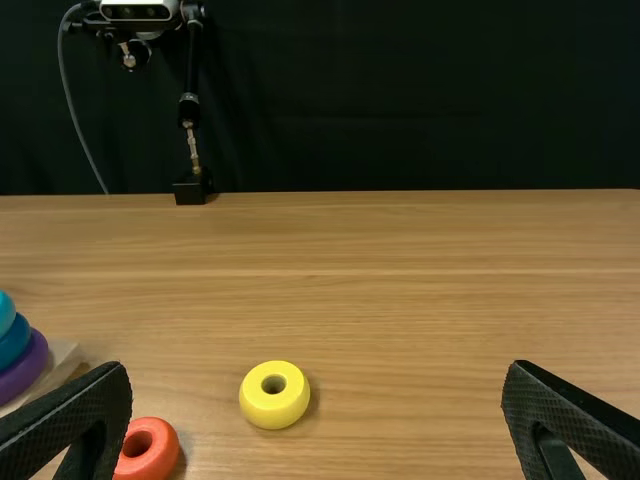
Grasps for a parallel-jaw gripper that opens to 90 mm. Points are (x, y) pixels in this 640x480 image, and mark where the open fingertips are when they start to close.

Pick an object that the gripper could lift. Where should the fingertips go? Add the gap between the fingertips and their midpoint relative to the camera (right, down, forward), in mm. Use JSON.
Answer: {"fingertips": [[226, 411], [325, 393]], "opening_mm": 70, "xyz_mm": [-26, 114, 274]}

